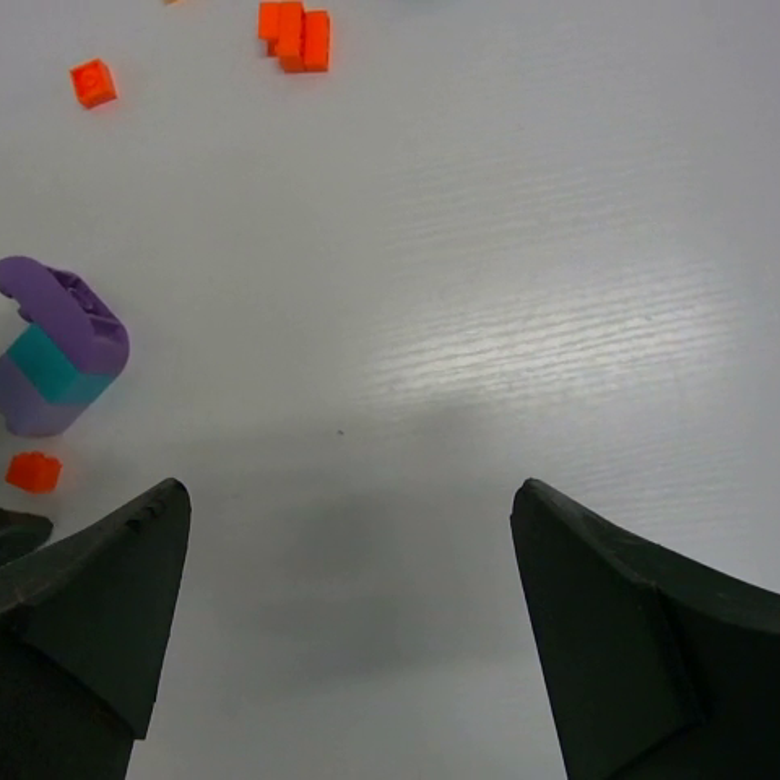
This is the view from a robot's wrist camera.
> If the wrist turned the camera toward the orange stud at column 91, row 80, would it be turning left or right?
Left.
> If a printer prints this photo starting from its top edge, which of the teal brick at column 36, row 356 or the orange stud gets printed first?
The orange stud.
